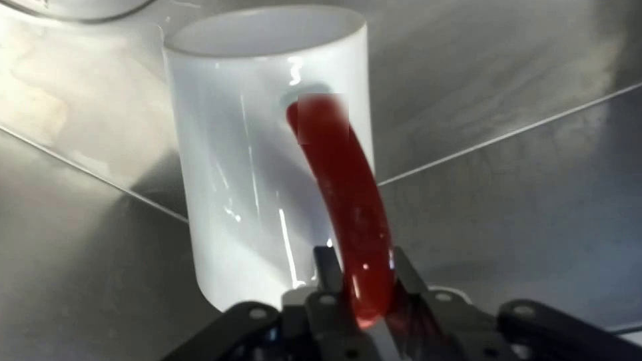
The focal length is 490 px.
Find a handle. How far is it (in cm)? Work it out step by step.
Location: (318, 144)
Edge pixels: (329, 213), (380, 195)
Size in the image = √((380 − 329)² + (213 − 195)²) = 54 px
True size ≈ 1.6 cm
Depth = focal length × true size / size in the image = 490 × 1.6 / 54 = 14.5 cm
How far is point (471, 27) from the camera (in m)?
0.260
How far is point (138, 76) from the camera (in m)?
0.286
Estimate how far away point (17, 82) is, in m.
0.284
